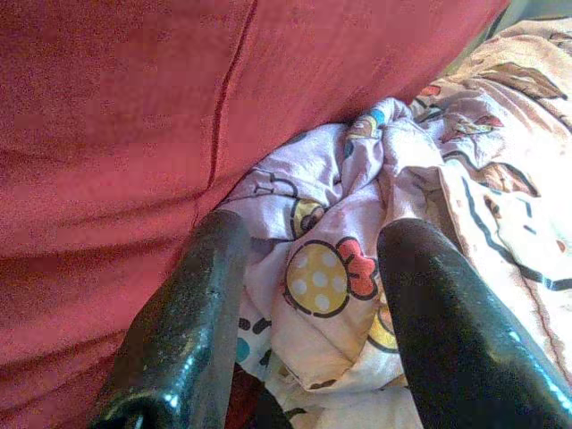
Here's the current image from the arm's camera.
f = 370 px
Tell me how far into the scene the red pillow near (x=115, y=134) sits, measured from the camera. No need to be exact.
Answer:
Close to 0.16 metres.
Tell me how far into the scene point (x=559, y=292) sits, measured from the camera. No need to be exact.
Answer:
Close to 0.35 metres.
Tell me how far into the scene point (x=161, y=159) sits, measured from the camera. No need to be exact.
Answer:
Close to 0.20 metres.
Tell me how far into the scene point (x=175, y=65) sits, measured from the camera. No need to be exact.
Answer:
Close to 0.15 metres.
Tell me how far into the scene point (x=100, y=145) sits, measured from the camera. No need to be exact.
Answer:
Close to 0.15 metres.
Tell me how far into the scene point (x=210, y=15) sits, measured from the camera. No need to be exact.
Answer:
Close to 0.14 metres.
